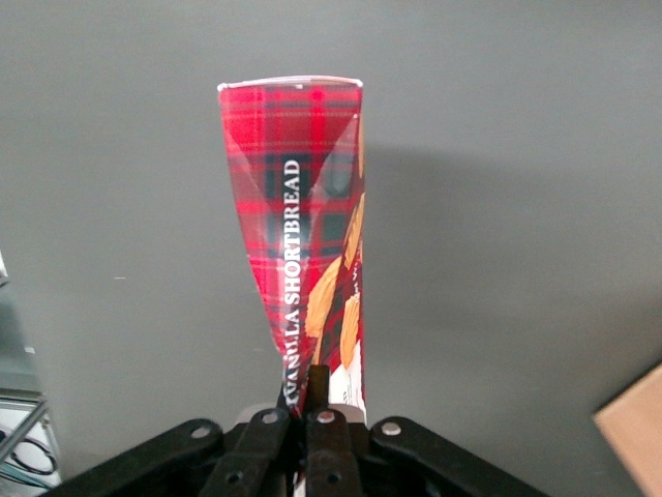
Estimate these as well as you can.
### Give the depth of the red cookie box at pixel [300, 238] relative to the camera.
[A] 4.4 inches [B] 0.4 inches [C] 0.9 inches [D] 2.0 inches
[A] 4.4 inches

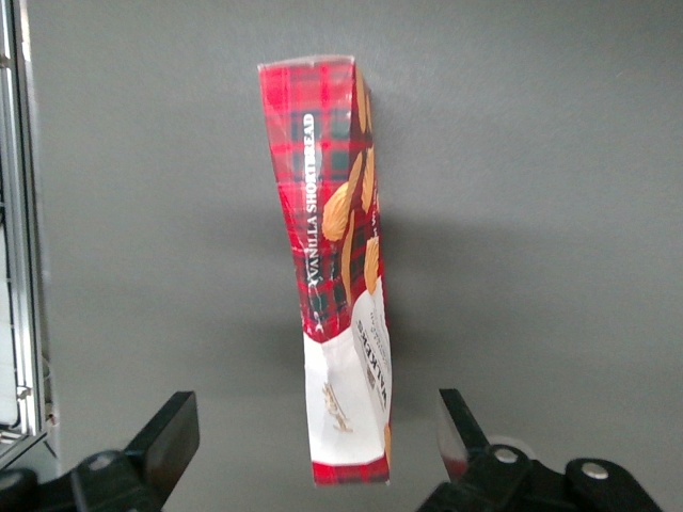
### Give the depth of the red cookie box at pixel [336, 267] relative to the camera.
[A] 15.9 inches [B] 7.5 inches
[B] 7.5 inches

